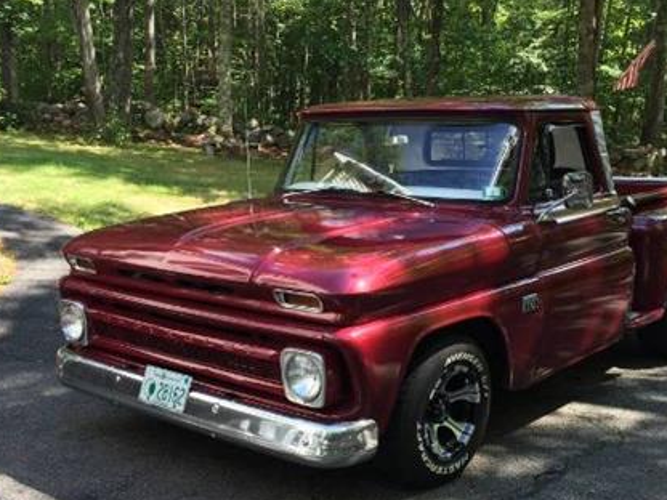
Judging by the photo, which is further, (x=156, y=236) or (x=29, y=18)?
(x=29, y=18)

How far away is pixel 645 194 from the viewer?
6.05 metres

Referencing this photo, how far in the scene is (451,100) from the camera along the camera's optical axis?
4.83 m

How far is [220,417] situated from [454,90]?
25380mm

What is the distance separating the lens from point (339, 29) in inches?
1102

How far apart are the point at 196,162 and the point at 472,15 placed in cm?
1465

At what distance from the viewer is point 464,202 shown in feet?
14.4

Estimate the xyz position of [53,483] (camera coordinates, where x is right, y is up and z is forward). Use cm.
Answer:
(-133, -111, 401)

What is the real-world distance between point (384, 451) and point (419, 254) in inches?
35.5

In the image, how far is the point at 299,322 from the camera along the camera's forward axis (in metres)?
3.45

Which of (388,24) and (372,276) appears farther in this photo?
(388,24)

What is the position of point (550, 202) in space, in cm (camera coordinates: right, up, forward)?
(119, 26, 450)

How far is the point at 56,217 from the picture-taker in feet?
33.8

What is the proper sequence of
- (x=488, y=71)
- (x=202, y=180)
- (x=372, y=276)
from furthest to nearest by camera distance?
(x=488, y=71)
(x=202, y=180)
(x=372, y=276)

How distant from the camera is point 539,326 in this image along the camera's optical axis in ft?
14.3

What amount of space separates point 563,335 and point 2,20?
1028 inches

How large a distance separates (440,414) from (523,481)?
58 centimetres

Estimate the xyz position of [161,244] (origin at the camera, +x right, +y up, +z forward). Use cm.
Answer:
(-83, 3, 401)

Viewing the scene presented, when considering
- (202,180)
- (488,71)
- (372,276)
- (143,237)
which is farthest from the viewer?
(488,71)

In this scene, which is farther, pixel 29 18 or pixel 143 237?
pixel 29 18

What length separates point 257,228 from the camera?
4.18 meters

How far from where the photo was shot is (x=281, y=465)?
4.18 metres

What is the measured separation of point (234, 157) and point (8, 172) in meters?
8.30
